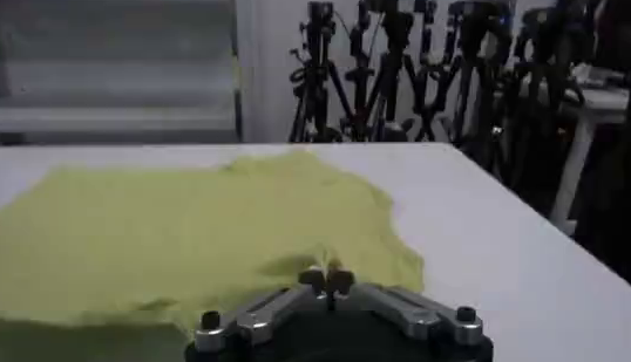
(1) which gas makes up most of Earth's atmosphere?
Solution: Nitrogen
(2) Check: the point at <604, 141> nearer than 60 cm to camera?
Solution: no
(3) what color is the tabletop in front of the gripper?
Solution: The tabletop is white.
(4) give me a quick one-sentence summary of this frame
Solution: A gripper with its jaws together is at the near edge of a wrinkled yellow cloth spread on a table, with a row of black tripods behind it.
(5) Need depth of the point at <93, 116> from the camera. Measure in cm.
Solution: 118.6
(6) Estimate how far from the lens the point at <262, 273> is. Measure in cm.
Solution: 38.0
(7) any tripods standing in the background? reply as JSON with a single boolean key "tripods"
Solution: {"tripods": true}
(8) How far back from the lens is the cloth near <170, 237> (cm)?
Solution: 44.2
